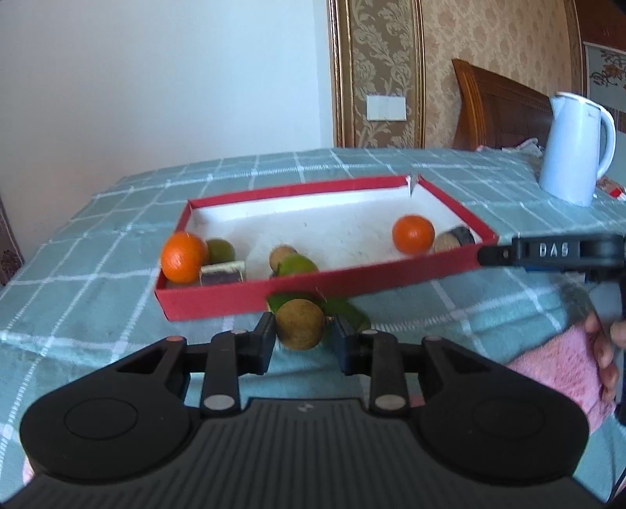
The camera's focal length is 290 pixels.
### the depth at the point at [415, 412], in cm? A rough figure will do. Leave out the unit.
6

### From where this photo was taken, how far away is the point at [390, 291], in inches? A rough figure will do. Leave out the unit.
9

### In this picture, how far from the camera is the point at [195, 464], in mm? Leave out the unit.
40

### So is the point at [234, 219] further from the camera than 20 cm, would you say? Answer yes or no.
yes

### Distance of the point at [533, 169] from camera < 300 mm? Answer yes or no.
no

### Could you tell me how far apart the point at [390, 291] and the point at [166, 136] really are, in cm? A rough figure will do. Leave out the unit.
83

